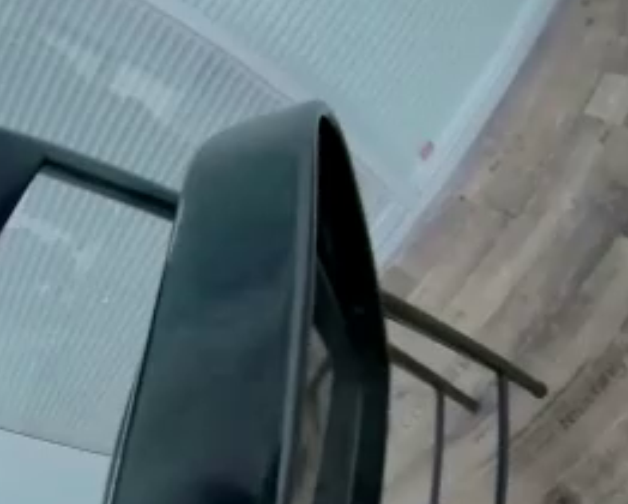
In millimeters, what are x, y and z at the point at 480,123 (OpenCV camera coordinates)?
(445, -339, 1001)

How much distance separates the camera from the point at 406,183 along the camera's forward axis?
0.954 m

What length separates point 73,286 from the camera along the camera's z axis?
652mm

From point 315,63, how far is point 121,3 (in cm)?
38.3

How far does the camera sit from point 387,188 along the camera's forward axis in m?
0.934

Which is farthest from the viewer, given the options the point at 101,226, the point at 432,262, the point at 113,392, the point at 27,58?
the point at 432,262

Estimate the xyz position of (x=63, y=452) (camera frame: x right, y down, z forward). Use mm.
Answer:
(-720, 592, 785)

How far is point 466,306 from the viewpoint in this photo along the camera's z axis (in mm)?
838

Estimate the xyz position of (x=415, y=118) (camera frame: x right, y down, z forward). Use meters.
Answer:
(0.248, -0.314, 0.913)

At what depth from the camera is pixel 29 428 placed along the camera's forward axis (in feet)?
2.284

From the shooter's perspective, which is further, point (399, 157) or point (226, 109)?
point (399, 157)

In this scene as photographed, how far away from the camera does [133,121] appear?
62.1 cm

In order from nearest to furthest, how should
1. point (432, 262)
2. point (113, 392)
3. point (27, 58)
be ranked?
point (27, 58), point (113, 392), point (432, 262)

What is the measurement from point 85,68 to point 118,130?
130 mm

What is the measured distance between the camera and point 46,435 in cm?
72.4

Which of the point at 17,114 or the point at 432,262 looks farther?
the point at 432,262

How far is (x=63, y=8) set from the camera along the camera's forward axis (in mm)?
494

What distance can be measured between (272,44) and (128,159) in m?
0.356

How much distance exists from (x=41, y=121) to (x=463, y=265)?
3.062 feet

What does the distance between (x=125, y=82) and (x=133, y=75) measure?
1.8 centimetres

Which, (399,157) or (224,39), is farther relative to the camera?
(399,157)

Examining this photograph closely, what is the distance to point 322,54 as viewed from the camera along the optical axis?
751mm

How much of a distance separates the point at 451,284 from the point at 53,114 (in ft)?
2.968
